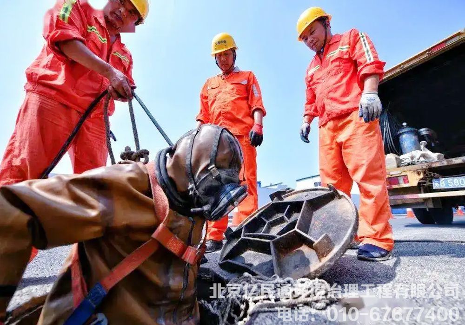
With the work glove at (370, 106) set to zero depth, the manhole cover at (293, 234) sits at -0.8 ft.
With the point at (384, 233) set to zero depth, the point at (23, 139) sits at -0.8 ft.
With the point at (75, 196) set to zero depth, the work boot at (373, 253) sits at 2.7 ft.
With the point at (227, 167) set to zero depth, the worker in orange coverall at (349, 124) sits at 2.8 ft.
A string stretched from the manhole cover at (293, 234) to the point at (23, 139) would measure 4.9 ft.
